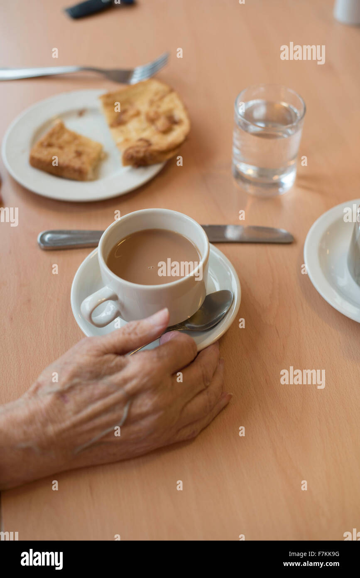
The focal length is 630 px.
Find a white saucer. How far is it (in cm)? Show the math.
Position in the image: (215, 282)
Edge pixels: (71, 295), (241, 296)
Apparent size = √((241 − 71)² + (296 − 295)²) = 170 px
Physical size ≈ 13.7 cm
Distance from the camera = focal length × physical size / apparent size = 630 × 13.7 / 170 = 50.8 cm
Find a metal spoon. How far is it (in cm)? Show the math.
Position in the image: (204, 314)
Edge pixels: (131, 355), (232, 297)
Apparent size = √((232 − 131)² + (355 − 297)²) = 116 px
Physical size ≈ 9.0 cm
Distance from the camera = focal length × physical size / apparent size = 630 × 9.0 / 116 = 48.9 cm
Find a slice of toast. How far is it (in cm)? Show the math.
Position in the image: (146, 121)
Edge pixels: (121, 89), (171, 156)
Apparent size = √((171 − 121)² + (156 − 89)²) = 84 px
Physical size ≈ 8.6 cm
Distance from the camera = focal length × physical size / apparent size = 630 × 8.6 / 84 = 64.5 cm
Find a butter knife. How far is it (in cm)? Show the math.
Position in the image: (209, 230)
Edge pixels: (37, 240), (290, 233)
Apparent size = √((290 − 37)² + (240 − 233)²) = 253 px
Physical size ≈ 22.9 cm
Distance from the camera = focal length × physical size / apparent size = 630 × 22.9 / 253 = 57.0 cm
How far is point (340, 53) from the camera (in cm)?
75.6
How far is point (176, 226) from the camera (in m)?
0.494
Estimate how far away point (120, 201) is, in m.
0.606
